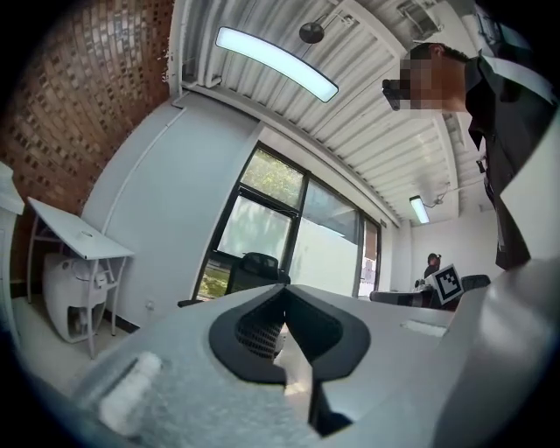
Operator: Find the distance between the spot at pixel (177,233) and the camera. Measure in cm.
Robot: Close to 92.5 cm.
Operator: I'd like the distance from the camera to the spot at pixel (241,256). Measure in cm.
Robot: Somewhere near 143.6 cm.
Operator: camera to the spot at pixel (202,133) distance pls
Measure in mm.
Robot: Close to 1171 mm.
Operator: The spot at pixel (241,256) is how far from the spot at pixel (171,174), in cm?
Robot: roughly 110.5 cm
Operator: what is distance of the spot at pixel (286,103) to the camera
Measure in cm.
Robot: Somewhere near 141.1 cm.
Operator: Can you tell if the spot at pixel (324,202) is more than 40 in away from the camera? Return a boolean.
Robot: true
